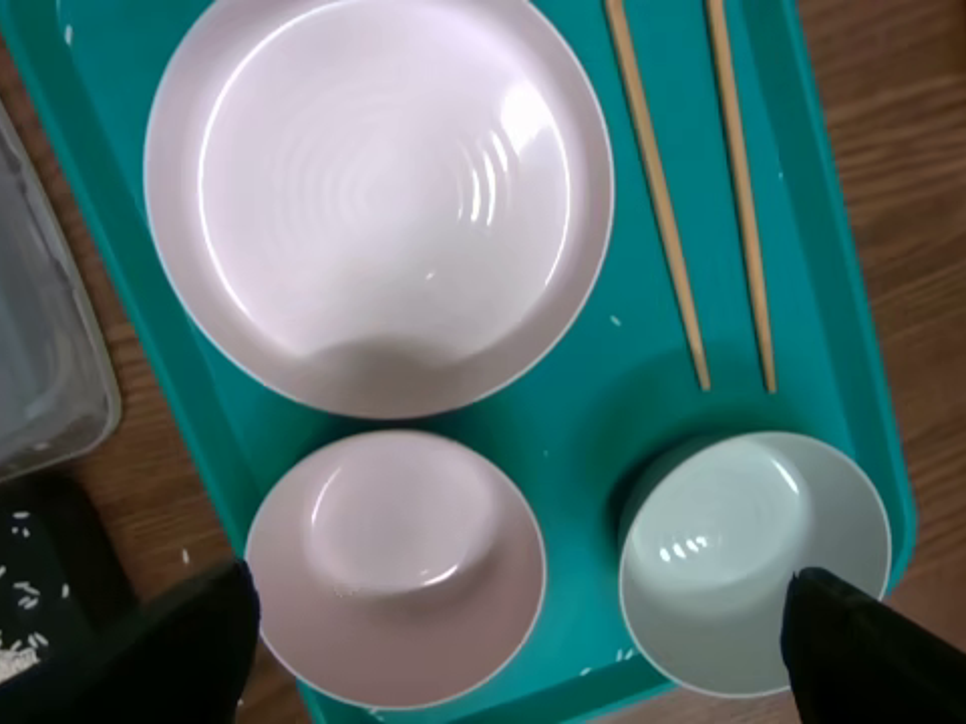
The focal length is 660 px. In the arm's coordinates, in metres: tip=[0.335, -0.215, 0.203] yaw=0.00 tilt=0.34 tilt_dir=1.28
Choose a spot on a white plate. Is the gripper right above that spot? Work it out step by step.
White plate: pixel (381, 177)
Where the gripper would land: (477, 384)
Gap right in the picture ≈ -0.040 m
Gap up in the picture ≈ 0.087 m
Picture right, in the arm's axes = (cos(yaw), sin(yaw)) = (cos(0.00), sin(0.00)) = (1.000, 0.000)
Picture up, in the arm's axes = (-sin(yaw), cos(yaw)) = (0.000, 1.000)
Move = gap right × picture right + gap up × picture up = -0.040 × (1.000, 0.000) + 0.087 × (0.000, 1.000) = (-0.040, 0.087) m
Goal = tip + move = (0.335, -0.215) + (-0.040, 0.087) = (0.295, -0.128) m
Distance to move = √((-0.040)² + 0.087²) = 0.096 m
Lined up (within 0.02 m)? 0.096 ≥ 0.02, so no
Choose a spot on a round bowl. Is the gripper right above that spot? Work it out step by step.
Round bowl: pixel (755, 505)
Where the gripper would land: (477, 384)
Gap right in the picture ≈ 0.134 m
Gap up in the picture ≈ -0.062 m
Picture right, in the arm's axes = (cos(yaw), sin(yaw)) = (cos(0.00), sin(0.00)) = (1.000, 0.000)
Picture up, in the arm's axes = (-sin(yaw), cos(yaw)) = (0.000, 1.000)
Move = gap right × picture right + gap up × picture up = 0.134 × (1.000, 0.000) + (-0.062) × (0.000, 1.000) = (0.134, -0.062) m
Goal = tip + move = (0.335, -0.215) + (0.134, -0.062) = (0.469, -0.277) m
Distance to move = √(0.134² + (-0.062)²) = 0.148 m
Lined up (within 0.02 m)? 0.148 ≥ 0.02, so no
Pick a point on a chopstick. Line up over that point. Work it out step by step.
Chopstick: pixel (638, 109)
Where the gripper would land: (477, 384)
Gap right in the picture ≈ 0.069 m
Gap up in the picture ≈ 0.117 m
Picture right, in the arm's axes = (cos(yaw), sin(yaw)) = (cos(0.00), sin(0.00)) = (1.000, 0.000)
Picture up, in the arm's axes = (-sin(yaw), cos(yaw)) = (0.000, 1.000)
Move = gap right × picture right + gap up × picture up = 0.069 × (1.000, 0.000) + 0.117 × (0.000, 1.000) = (0.069, 0.117) m
Goal = tip + move = (0.335, -0.215) + (0.069, 0.117) = (0.404, -0.098) m
Distance to move = √(0.069² + 0.117²) = 0.136 m
Lined up already (within 0.02 m)? 0.136 ≥ 0.02, so no
